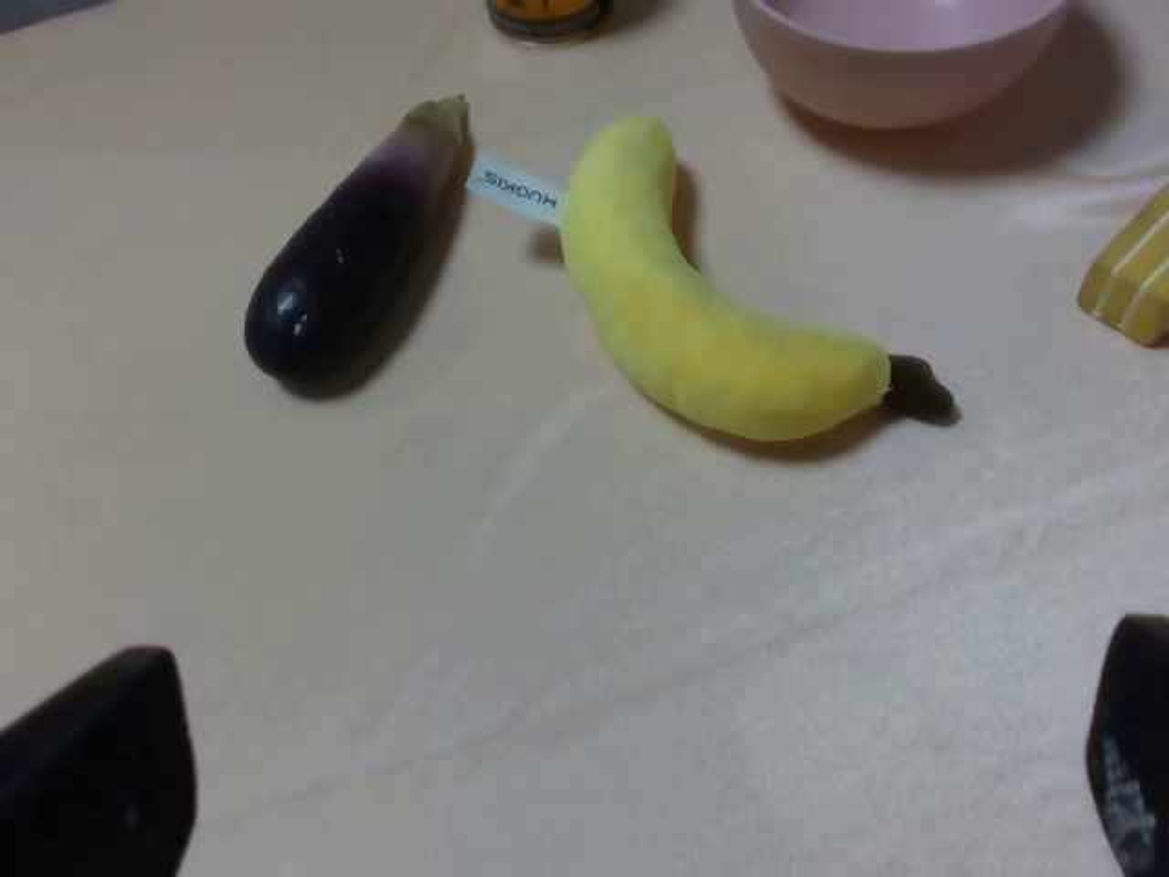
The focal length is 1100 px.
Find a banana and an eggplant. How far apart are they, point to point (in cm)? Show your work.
Banana: at (704, 311), depth ~ 39.6 cm
Eggplant: at (349, 247), depth ~ 43.8 cm
Difference in the image plane ~ 13.9 cm
Depth difference = 43.8 - 39.6 = 4.2 cm
Straight-line distance = sqrt(difference in the image plane**2 + depth difference**2) = sqrt(13.9**2 + 4.2**2) = 14.5 cm
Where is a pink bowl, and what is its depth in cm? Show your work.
Pixel: (895, 63)
Opposite edges: (760, 64), (1031, 64)
Span in pixels = 1031 - 760 = 271 px
Actual span ~ 10.7 cm
Distance from the camera = focal length * actual span / span in pixels = 1100 * 10.7 / 271 = 43.4 cm
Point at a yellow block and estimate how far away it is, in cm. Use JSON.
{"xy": [1133, 274], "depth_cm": 41.3}
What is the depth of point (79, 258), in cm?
49.8
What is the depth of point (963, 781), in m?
0.346
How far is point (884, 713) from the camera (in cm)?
35.8
